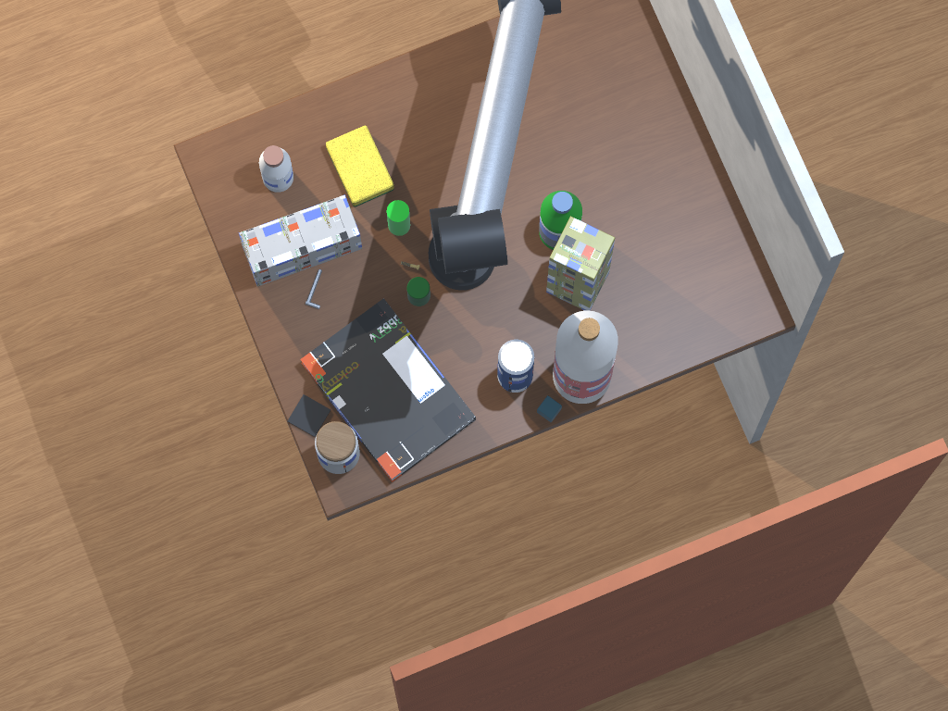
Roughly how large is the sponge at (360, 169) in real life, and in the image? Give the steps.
Physical size ≈ 10.9 cm
Opposite edges: (345, 134), (374, 198)
Size in pixels = √((374 - 345)² + (198 - 134)²) = 70 px
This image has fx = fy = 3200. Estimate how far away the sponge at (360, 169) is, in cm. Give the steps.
Distance = focal length · physical size / size in pixels = 3200 · 10.9 / 70 = 498.3 cm
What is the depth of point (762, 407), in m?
5.387
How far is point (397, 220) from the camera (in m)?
4.759
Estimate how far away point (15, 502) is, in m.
5.647
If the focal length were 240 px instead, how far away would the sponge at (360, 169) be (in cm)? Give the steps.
Distance = focal length · physical size / size in pixels = 240 · 10.9 / 70 = 37.4 cm
